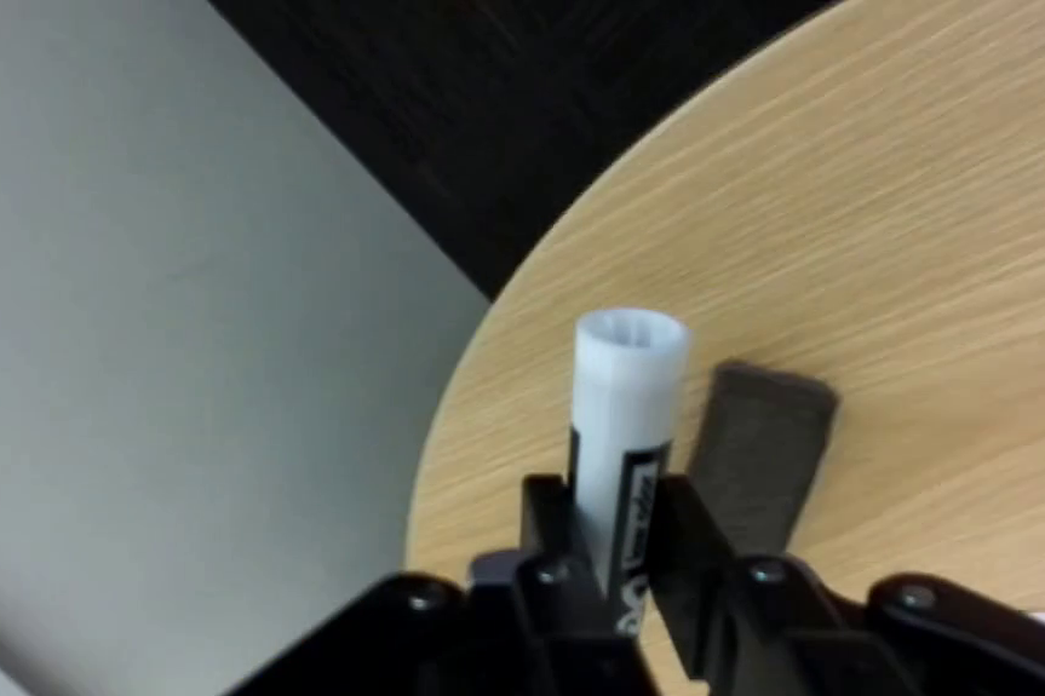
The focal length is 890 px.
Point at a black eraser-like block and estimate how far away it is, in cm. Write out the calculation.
Pixel: (768, 419)
Endpoints: (697, 445), (814, 476)
Size in pixels = sqrt((814 - 697)^2 + (476 - 445)^2) = 121 px
Real size ≈ 4.9 cm
Depth = focal length * real size / size in pixels = 890 * 4.9 / 121 = 36.0 cm
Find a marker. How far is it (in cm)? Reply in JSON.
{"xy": [633, 340], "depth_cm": 15.1}
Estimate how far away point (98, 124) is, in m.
0.798
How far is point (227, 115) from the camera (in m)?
0.953
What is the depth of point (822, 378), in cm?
37.6
